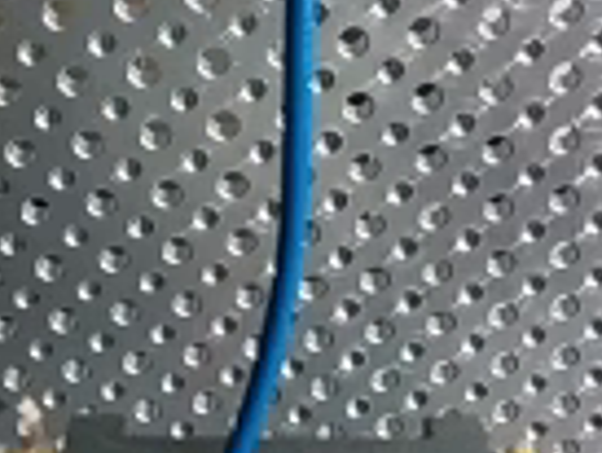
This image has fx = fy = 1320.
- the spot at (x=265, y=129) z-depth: 39.1 cm.
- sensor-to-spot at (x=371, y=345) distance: 43.3 cm.
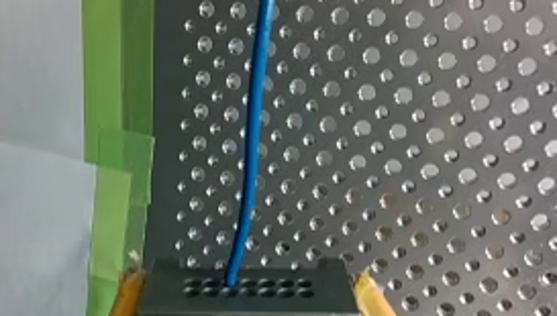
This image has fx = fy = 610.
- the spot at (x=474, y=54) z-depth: 33.8 cm.
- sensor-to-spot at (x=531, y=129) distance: 33.7 cm.
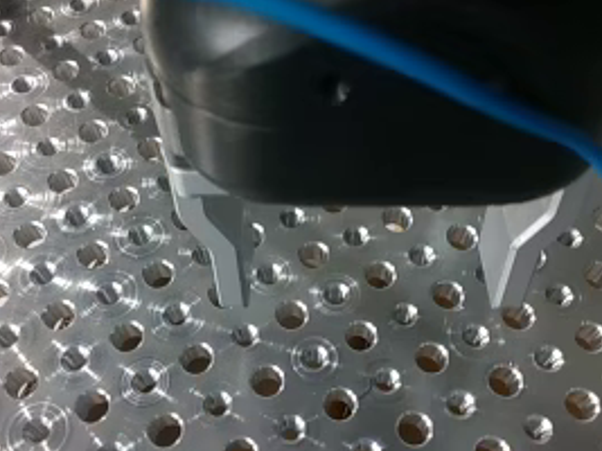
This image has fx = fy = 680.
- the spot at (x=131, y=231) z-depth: 20.5 cm.
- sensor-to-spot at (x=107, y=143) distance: 22.1 cm.
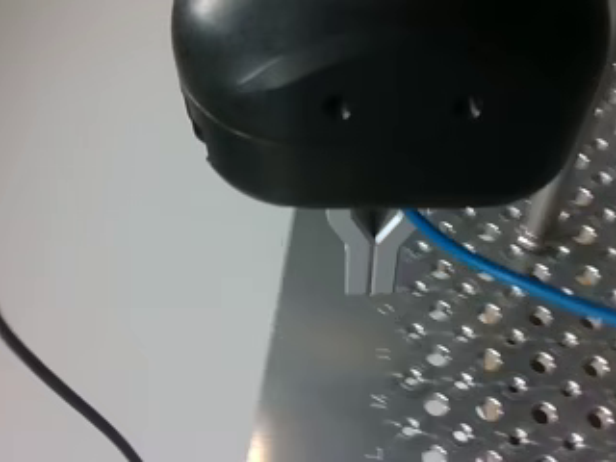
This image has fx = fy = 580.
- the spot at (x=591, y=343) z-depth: 23.1 cm.
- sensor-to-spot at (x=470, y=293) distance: 25.1 cm.
